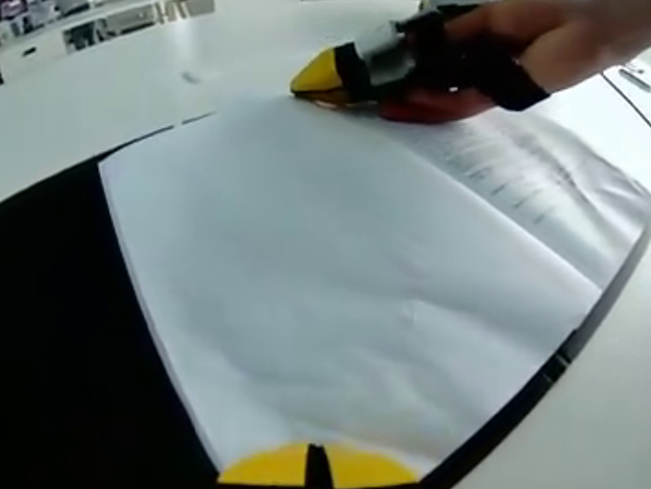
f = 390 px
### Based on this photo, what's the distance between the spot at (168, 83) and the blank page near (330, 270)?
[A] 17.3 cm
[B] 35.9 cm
[B] 35.9 cm

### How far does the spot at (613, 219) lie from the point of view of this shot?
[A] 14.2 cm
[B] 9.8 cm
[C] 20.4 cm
[C] 20.4 cm

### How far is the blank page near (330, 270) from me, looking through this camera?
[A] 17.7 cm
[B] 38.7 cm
[A] 17.7 cm

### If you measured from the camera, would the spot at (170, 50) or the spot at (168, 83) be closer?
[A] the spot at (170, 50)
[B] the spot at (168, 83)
[B] the spot at (168, 83)

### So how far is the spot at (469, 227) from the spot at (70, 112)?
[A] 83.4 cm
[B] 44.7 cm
[B] 44.7 cm

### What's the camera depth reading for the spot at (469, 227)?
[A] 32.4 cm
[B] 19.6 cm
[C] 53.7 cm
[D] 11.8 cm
[B] 19.6 cm

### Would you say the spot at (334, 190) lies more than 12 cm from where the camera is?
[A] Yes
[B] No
[A] Yes

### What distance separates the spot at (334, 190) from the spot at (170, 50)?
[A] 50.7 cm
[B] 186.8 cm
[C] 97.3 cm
[A] 50.7 cm

